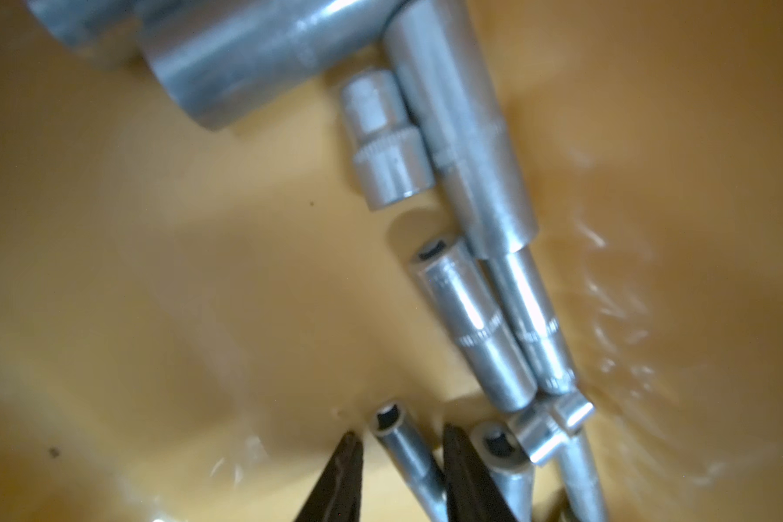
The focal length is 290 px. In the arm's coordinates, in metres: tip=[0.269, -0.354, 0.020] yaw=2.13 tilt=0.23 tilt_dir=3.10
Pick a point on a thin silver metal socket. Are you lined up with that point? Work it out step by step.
Thin silver metal socket: at (403, 450)
Going straight down, the gripper lands at: (408, 432)
Gap right in the image ≈ -0.003 m
Gap up in the image ≈ 0.003 m
Image right, in the arm's axes = (cos(yaw), sin(yaw)) = (cos(2.13), sin(2.13)) = (-0.531, 0.848)
Image up, in the arm's axes = (-sin(yaw), cos(yaw)) = (-0.848, -0.531)
Move = gap right × image right + gap up × image up = -0.003 × (-0.531, 0.848) + 0.003 × (-0.848, -0.531) = (-0.001, -0.004) m
Goal = tip + move = (0.269, -0.354) + (-0.001, -0.004) = (0.268, -0.358) m
Distance to move = √((-0.001)² + (-0.004)²) = 0.004 m
Lined up (within 0.02 m)? 0.004 < 0.02, so yes
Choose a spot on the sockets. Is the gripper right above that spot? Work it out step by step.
Sockets: at (473, 328)
Going straight down, the gripper lands at: (408, 432)
Gap right in the image ≈ 0.016 m
Gap up in the image ≈ 0.038 m
Image right, in the arm's axes = (cos(yaw), sin(yaw)) = (cos(2.13), sin(2.13)) = (-0.531, 0.848)
Image up, in the arm's axes = (-sin(yaw), cos(yaw)) = (-0.848, -0.531)
Move = gap right × image right + gap up × image up = 0.016 × (-0.531, 0.848) + 0.038 × (-0.848, -0.531) = (-0.041, -0.007) m
Goal = tip + move = (0.269, -0.354) + (-0.041, -0.007) = (0.228, -0.361) m
Distance to move = √((-0.041)² + (-0.007)²) = 0.042 m
Lined up (within 0.02 m)? 0.042 ≥ 0.02, so no
